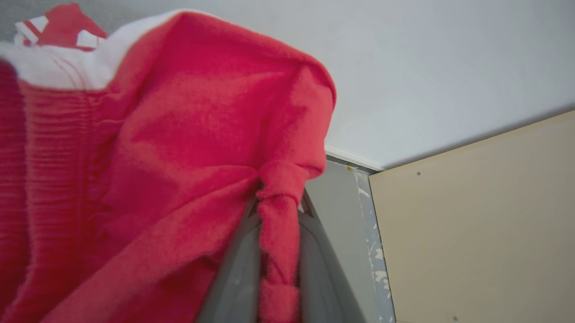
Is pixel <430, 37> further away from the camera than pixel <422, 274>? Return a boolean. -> false
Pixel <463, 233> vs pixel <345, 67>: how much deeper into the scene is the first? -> 4.0 in
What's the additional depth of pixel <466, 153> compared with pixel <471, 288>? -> 3.4 in
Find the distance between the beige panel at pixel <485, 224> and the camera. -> 18.8 in
